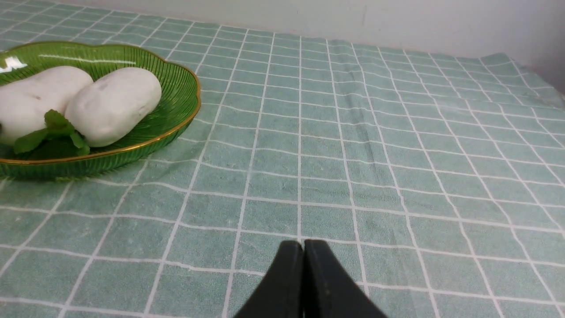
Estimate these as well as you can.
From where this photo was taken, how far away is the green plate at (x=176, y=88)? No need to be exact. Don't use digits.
forty-five centimetres
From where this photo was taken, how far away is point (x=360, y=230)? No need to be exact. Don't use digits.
thirty-four centimetres
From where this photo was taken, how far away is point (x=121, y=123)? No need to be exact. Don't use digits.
thirty-seven centimetres
